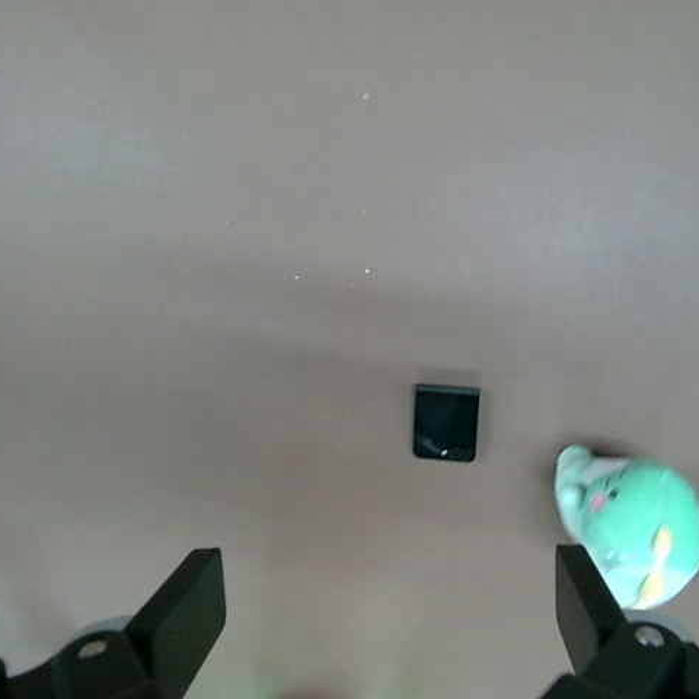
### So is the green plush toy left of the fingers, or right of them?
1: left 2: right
2

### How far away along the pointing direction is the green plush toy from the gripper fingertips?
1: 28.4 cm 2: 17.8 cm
1

